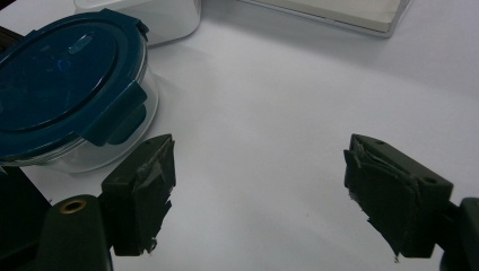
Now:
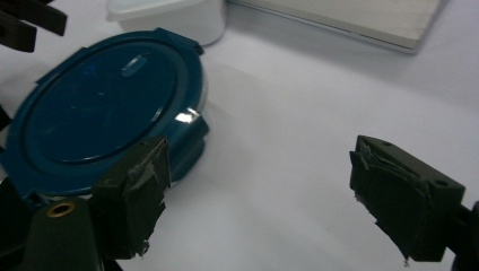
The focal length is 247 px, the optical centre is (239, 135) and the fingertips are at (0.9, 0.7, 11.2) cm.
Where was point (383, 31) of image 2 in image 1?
[356, 15]
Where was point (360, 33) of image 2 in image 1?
[335, 18]
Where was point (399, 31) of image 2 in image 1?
[371, 15]
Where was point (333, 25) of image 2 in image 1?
[308, 11]
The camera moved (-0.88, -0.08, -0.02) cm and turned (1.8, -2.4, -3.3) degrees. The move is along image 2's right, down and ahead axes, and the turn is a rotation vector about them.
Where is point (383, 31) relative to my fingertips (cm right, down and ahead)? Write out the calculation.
Match in image 1: (356, 15)
Lens distortion: small
Without the rotation = (356, 15) rotated by (-1.8, 2.4, 3.3) degrees = (374, 29)
Disparity in x = 374 - 383 = -9 px, too small to triangulate
Depth: about 23.4 cm
Right of the camera: about 13.9 cm
Down from the camera: about -10.0 cm
Offset = (right, down, depth) - fingertips = (13.9, -10.0, 23.4) - (0.9, 0.7, 11.2) = (13.0, -10.7, 12.2) cm
Between the fingers? no
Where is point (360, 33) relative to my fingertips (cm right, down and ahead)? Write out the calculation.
Match in image 1: (335, 18)
Lens distortion: small
Without the rotation = (335, 18) rotated by (-1.8, 2.4, 3.3) degrees = (352, 31)
Disparity in x = 352 - 360 = -8 px, too small to triangulate
Depth: about 24.7 cm
Right of the camera: about 12.3 cm
Down from the camera: about -10.3 cm
Offset = (right, down, depth) - fingertips = (12.3, -10.3, 24.7) - (0.9, 0.7, 11.2) = (11.4, -11.0, 13.5) cm
Between the fingers? no
